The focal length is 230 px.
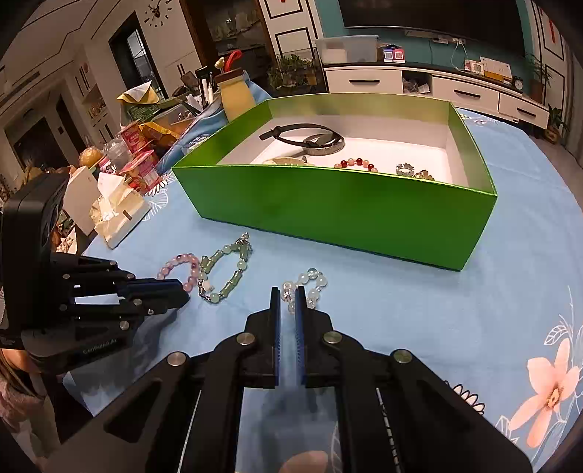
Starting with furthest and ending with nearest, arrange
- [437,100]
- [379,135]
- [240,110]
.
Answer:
[240,110] > [379,135] > [437,100]

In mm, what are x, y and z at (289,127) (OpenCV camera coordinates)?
(-3, -139, 268)

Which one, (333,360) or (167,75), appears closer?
(333,360)

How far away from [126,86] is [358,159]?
4.146 meters

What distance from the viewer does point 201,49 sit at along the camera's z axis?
1735 millimetres

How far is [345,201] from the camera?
0.466 ft

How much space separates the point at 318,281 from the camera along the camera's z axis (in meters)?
0.165

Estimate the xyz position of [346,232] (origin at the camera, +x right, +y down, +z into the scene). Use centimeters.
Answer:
(4.0, -0.3, 16.4)

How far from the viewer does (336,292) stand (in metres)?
0.156

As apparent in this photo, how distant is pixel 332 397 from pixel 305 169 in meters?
0.140

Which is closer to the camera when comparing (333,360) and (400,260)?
(333,360)

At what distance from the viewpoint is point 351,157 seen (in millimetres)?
268

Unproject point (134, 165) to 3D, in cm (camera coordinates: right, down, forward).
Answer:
(-27.7, -12.6, 31.7)

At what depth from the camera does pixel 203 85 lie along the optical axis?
0.414 meters

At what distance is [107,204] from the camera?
0.255m

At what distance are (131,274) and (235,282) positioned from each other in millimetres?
95

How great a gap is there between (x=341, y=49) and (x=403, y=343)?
1.864 meters

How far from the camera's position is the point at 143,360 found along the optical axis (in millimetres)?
143

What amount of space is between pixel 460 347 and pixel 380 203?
110mm

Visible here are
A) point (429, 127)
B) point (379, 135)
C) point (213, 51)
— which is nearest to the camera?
point (429, 127)

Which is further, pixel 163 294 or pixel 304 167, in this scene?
pixel 163 294

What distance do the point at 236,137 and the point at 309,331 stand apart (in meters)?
0.272

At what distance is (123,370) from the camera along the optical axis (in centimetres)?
13.6
